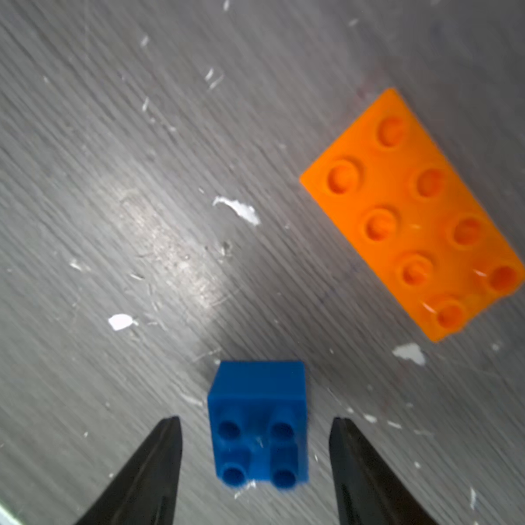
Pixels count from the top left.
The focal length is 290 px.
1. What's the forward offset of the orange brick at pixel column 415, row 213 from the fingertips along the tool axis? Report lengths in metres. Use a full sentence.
Projected onto the approach axis, the distance from the fingertips to the orange brick at pixel column 415, row 213 comes to 0.013 metres.
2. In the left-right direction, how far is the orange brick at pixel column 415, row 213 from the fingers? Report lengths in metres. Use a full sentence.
The lateral offset of the orange brick at pixel column 415, row 213 from the gripper fingertips is 0.039 metres right.
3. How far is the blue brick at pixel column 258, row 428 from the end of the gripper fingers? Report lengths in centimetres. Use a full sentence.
From the fingertips, the distance to the blue brick at pixel column 258, row 428 comes to 0.6 centimetres.
